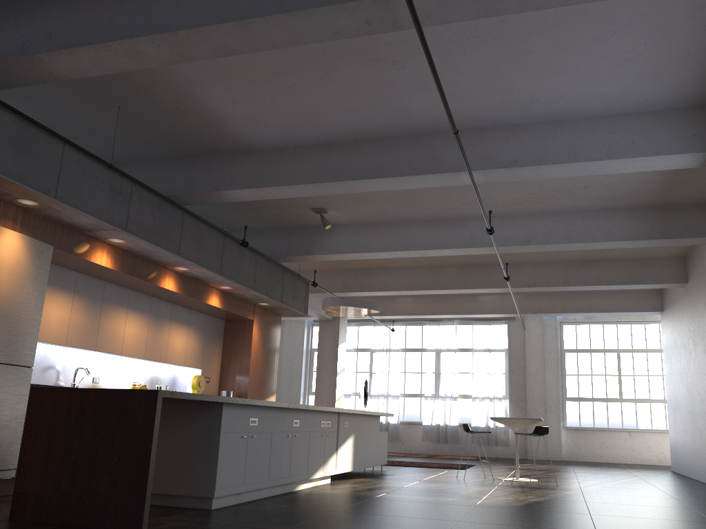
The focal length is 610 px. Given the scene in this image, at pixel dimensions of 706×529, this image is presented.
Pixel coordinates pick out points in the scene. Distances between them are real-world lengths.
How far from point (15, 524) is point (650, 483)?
9030mm

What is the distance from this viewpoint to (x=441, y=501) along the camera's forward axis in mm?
6507

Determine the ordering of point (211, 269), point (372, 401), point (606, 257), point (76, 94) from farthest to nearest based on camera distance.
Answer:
point (372, 401) → point (606, 257) → point (211, 269) → point (76, 94)

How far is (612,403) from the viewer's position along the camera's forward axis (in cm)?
1644

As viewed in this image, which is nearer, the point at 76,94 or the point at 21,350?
the point at 21,350

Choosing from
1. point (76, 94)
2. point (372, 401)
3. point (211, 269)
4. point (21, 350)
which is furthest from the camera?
point (372, 401)

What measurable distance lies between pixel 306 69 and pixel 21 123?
257 cm

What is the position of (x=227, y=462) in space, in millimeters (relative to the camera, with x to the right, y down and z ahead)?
(-1354, 1658, 5475)

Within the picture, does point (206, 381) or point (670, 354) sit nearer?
point (206, 381)

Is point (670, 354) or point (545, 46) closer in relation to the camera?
point (545, 46)

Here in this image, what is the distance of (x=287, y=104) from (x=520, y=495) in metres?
5.25

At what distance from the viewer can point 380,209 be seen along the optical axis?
30.6 ft

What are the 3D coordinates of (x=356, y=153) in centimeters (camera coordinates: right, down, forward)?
(-27, -144, 704)

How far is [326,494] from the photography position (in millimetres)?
6698

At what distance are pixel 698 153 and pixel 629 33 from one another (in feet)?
5.41

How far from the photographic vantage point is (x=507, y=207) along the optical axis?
9.06 metres

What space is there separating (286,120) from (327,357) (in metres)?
9.74

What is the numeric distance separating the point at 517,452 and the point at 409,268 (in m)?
4.51

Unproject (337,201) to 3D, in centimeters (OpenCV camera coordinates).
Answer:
(-62, -113, 906)

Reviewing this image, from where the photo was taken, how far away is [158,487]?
17.8 feet

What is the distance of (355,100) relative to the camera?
622cm

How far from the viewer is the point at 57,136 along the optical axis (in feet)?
18.6

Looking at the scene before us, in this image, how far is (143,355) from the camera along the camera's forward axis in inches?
335
